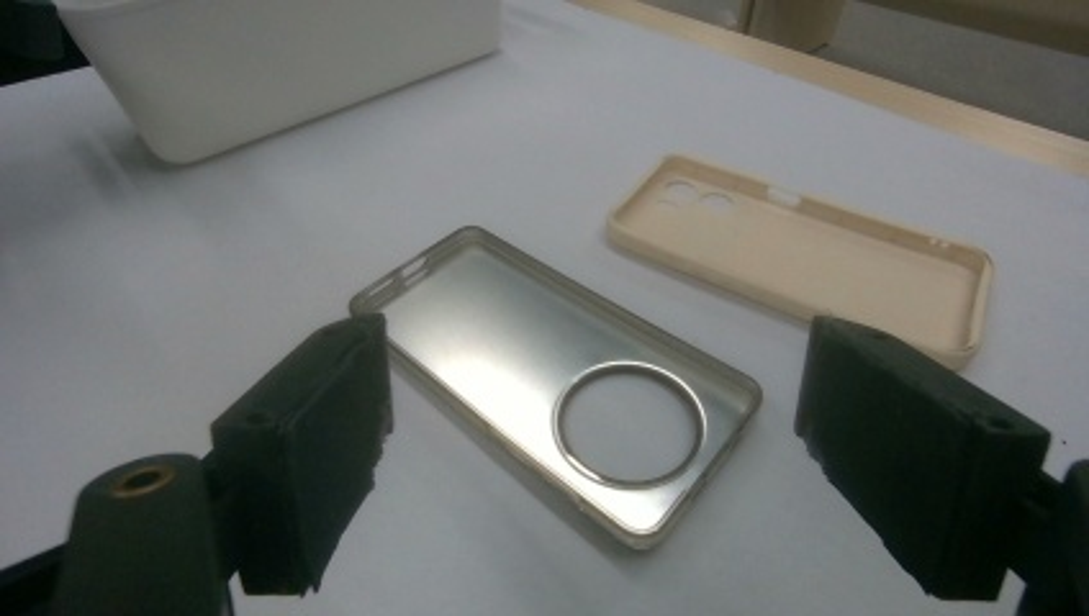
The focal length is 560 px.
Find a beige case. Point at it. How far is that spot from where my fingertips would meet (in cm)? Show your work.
Where the fingertips would meet: pixel (587, 340), depth: about 11.2 cm
Beige case: pixel (802, 250), depth: about 27.2 cm
Ahead = object depth - fingertip depth = 27.2 - 11.2 = 16.0 cm
Right of the fingertips: about 11.8 cm
Down from the fingertips: about -3.5 cm
Distance = sqrt(ahead^2 + right^2 + down^2) = sqrt(16.0^2 + 11.8^2 + (-3.5)^2) = 20.2 cm
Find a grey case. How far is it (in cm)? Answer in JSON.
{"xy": [553, 386], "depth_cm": 22.4}
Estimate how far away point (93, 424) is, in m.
0.22
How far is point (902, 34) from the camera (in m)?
2.10
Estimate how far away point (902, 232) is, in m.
0.27
